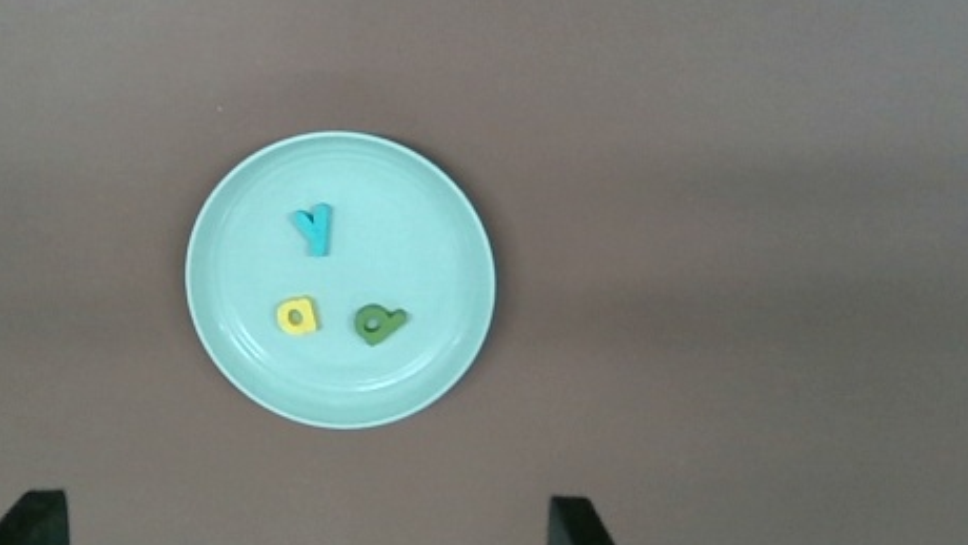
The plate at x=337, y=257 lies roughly 14.9 in from the fingertips.
